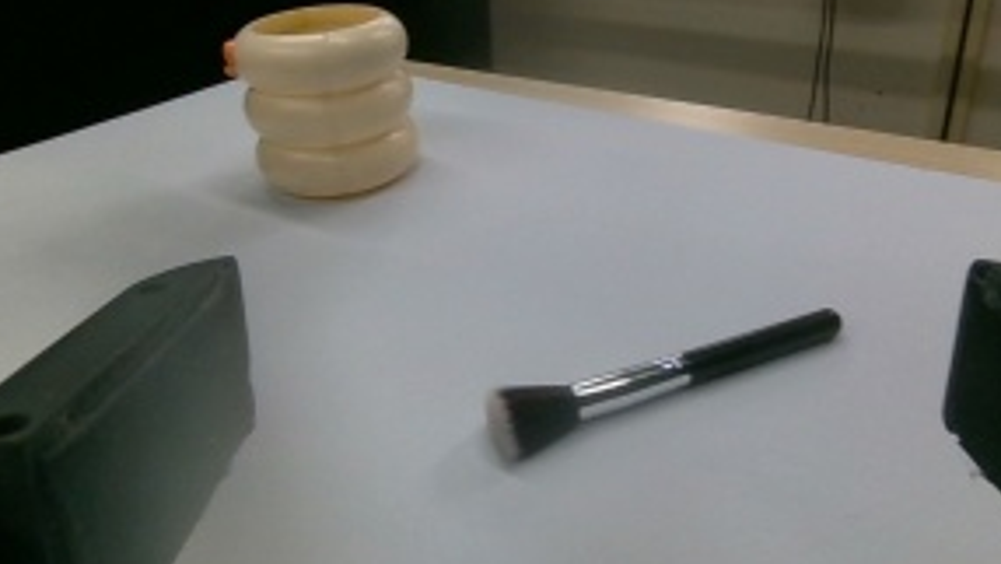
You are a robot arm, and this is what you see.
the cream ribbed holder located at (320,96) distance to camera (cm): 42.7
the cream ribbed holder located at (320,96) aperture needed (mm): 96
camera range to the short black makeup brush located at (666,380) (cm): 27.8
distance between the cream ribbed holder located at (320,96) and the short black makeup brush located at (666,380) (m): 0.260
